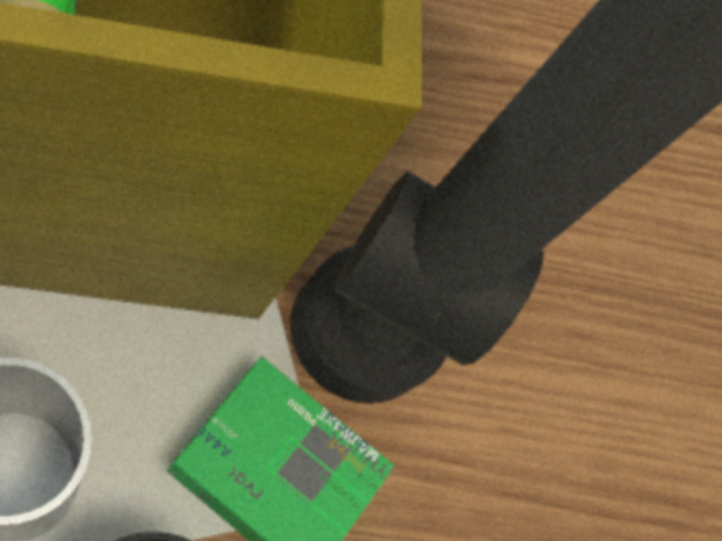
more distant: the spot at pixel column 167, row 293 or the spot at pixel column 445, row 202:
spot at pixel column 167, row 293
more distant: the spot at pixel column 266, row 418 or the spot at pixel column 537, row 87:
spot at pixel column 266, row 418
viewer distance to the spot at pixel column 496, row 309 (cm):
39.8
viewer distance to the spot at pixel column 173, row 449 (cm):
45.2
